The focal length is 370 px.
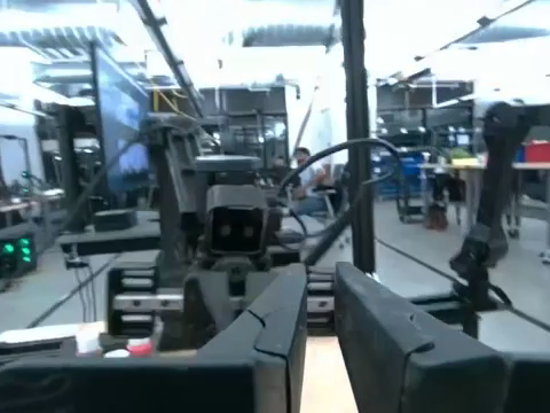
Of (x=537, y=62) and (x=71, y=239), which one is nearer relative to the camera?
(x=71, y=239)

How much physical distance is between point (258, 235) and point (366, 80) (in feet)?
1.573

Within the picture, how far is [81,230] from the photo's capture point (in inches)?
45.86

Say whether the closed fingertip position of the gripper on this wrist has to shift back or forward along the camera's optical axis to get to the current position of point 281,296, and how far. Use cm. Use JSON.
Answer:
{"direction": "back", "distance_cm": 2.8}

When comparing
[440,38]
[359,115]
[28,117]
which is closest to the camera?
[359,115]

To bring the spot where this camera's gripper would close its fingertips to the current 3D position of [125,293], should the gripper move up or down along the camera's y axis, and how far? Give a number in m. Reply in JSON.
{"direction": "down", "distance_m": 0.044}

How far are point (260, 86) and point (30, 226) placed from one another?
11.100 ft

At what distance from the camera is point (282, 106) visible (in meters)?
4.933

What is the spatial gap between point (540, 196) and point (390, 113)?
85.74 inches

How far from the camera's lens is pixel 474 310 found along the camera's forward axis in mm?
736

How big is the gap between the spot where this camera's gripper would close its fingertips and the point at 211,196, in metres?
0.205

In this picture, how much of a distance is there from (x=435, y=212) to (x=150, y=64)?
13.436 ft

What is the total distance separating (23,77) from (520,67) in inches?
252.14

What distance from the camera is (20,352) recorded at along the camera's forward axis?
670 mm

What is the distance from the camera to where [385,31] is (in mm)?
4272

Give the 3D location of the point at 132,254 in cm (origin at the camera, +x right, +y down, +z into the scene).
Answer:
(-44.8, 14.9, 116.9)

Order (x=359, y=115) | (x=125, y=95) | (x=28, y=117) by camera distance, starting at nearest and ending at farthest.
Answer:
(x=359, y=115), (x=125, y=95), (x=28, y=117)

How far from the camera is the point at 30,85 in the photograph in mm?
4884

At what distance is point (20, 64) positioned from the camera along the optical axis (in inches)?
189.29

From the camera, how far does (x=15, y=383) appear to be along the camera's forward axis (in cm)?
3.5

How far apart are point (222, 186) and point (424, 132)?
5338 millimetres

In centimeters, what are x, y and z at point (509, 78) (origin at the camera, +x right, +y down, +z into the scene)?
(306.7, -167.4, 477.1)

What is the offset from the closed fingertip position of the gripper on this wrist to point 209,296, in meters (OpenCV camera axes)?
(-0.060, 0.044, 0.158)

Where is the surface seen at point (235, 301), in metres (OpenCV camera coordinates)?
(-0.030, 0.071, 0.280)

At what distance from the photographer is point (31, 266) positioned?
14.377 feet

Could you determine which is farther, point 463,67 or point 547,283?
point 463,67
